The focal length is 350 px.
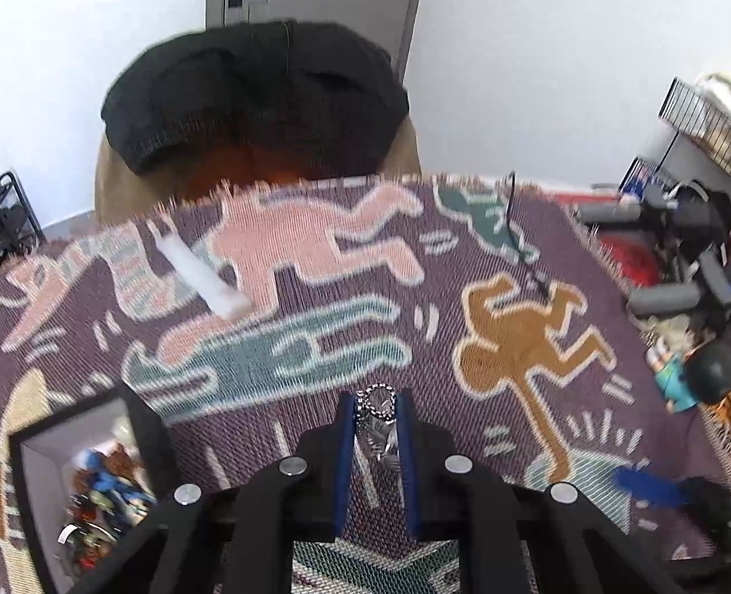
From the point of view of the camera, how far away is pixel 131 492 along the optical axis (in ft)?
0.45

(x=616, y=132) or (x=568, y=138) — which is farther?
(x=568, y=138)

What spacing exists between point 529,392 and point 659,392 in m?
0.18

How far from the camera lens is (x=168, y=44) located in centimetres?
36.2

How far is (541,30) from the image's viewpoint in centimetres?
69.7

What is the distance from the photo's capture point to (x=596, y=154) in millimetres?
700

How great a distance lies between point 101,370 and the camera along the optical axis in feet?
0.69

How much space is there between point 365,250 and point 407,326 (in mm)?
90

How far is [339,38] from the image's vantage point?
0.45m

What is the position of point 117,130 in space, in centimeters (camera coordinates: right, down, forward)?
(-32.3, -21.9, 33.0)

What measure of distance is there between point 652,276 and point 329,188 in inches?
18.32

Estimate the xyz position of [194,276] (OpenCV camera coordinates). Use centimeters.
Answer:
(-14.6, -1.9, 27.3)

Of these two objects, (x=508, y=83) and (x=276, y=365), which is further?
(x=508, y=83)

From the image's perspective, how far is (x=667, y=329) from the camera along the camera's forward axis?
0.28 meters

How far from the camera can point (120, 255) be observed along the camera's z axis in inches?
10.71

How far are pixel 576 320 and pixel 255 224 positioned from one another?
0.33 meters

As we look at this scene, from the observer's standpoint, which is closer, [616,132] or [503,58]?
[616,132]

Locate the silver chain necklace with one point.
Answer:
[380,421]
